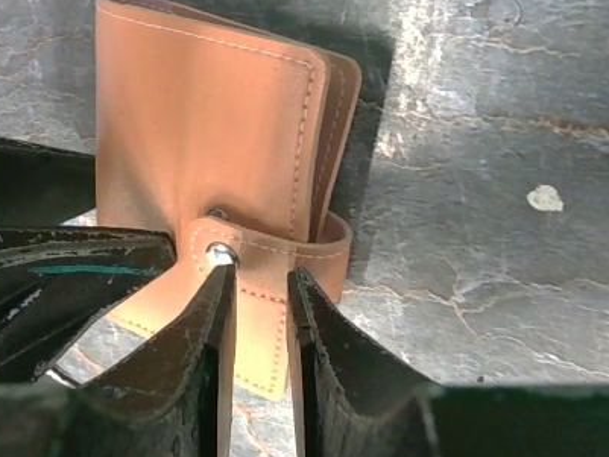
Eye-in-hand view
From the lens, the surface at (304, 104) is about 13.2 centimetres away.
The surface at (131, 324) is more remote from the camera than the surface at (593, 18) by 8.6 centimetres.
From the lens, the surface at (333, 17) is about 14.1 centimetres away.
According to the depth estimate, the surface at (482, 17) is 12.6 centimetres from the camera.
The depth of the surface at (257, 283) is 15.9 centimetres.
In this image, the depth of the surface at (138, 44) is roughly 14.8 centimetres.
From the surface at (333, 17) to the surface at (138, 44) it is 5.0 centimetres.
